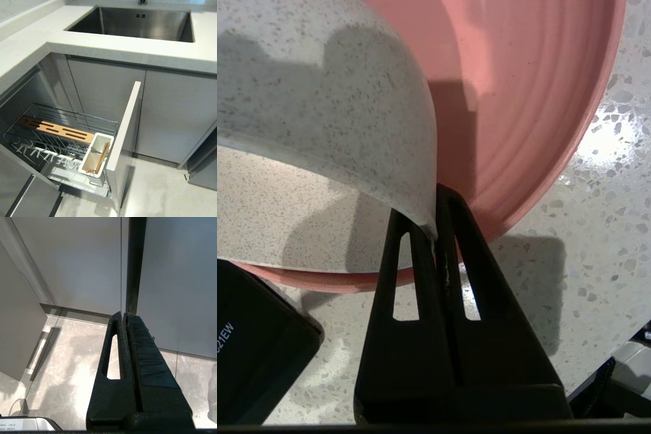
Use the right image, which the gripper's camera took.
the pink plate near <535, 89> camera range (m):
0.15
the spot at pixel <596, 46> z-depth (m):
0.13
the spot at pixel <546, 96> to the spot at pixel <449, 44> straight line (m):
0.04
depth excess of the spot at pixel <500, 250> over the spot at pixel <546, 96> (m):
0.03
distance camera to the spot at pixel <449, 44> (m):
0.15
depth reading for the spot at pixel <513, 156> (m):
0.15
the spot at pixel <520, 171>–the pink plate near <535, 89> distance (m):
0.03
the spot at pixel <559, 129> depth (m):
0.14
